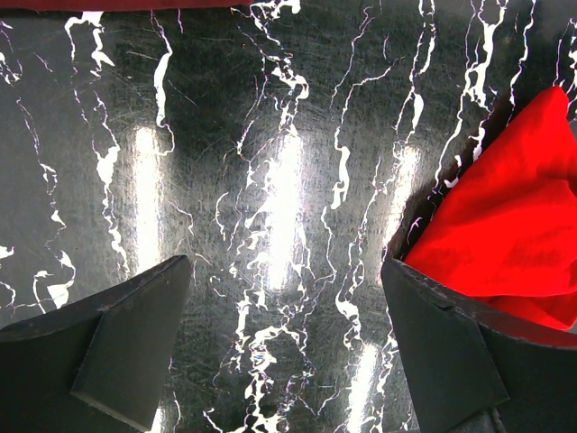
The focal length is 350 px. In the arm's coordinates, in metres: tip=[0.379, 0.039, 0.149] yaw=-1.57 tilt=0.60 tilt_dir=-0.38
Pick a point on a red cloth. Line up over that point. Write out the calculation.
Red cloth: pixel (498, 243)
Spot straight below the gripper: (243, 191)
Offset right in the picture ≈ 0.196 m
Offset up in the picture ≈ -0.038 m
Picture right, in the arm's axes = (cos(yaw), sin(yaw)) = (cos(-1.57), sin(-1.57)) = (0.001, -1.000)
Picture up, in the arm's axes = (-sin(yaw), cos(yaw)) = (1.000, 0.001)
Move = offset right × picture right + offset up × picture up = 0.196 × (0.001, -1.000) + (-0.038) × (1.000, 0.001) = (-0.038, -0.196) m
Target = tip + move = (0.379, 0.039) + (-0.038, -0.196) = (0.341, -0.157) m
Distance to move = √((-0.038)² + (-0.196)²) = 0.200 m
Already lined up (within 0.02 m)? 0.200 ≥ 0.02, so no
